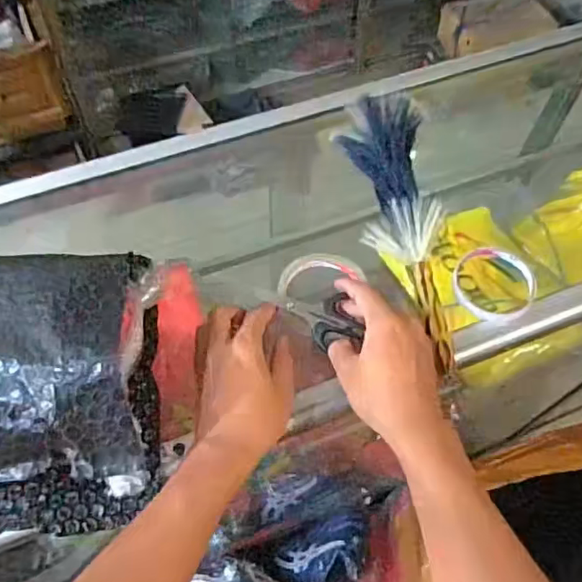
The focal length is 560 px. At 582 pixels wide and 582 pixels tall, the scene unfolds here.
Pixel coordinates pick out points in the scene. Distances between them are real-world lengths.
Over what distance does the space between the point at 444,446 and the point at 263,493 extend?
2.623 feet

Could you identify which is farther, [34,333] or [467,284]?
[467,284]

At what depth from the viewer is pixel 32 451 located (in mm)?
413

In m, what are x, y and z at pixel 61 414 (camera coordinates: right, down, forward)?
(-0.164, 0.089, 0.396)

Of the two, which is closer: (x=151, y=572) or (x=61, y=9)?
(x=151, y=572)

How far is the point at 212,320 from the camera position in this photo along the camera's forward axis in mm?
509

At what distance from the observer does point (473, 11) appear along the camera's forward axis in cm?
193.6

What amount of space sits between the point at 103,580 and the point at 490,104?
88.8 centimetres

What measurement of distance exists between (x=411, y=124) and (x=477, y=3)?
5.178 feet

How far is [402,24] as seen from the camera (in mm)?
1942

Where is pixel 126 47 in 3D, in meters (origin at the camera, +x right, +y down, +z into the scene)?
(-0.490, -0.718, 1.710)

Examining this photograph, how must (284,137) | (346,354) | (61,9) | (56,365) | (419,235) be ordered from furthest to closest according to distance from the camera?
1. (284,137)
2. (61,9)
3. (419,235)
4. (346,354)
5. (56,365)

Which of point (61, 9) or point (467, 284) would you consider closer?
point (467, 284)

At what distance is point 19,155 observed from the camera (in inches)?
66.29

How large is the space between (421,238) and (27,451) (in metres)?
0.41

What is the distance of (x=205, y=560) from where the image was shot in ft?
3.56

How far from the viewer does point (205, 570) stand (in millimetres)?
1079

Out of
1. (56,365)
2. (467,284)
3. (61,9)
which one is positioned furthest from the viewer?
(61,9)

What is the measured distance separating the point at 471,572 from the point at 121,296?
32.3 centimetres

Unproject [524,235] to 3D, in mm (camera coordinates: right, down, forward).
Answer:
(352, -82, 854)

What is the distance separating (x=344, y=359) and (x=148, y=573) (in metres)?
0.23

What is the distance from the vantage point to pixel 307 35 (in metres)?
1.85

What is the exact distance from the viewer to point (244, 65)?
71.21 inches
